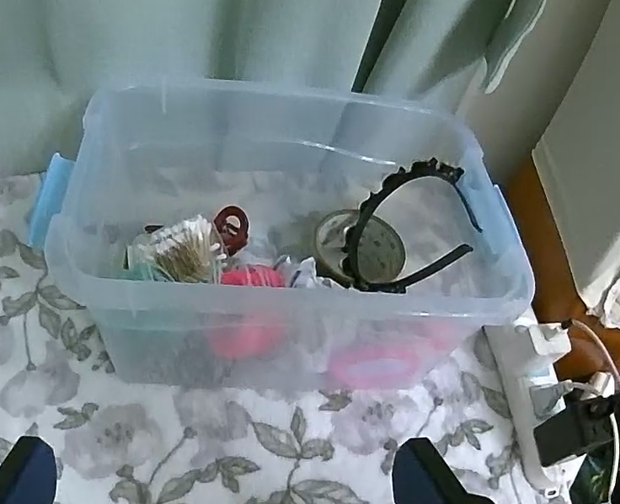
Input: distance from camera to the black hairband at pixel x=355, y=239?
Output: Approx. 45.8 centimeters
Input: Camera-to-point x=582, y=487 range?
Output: Approx. 48.2 centimeters
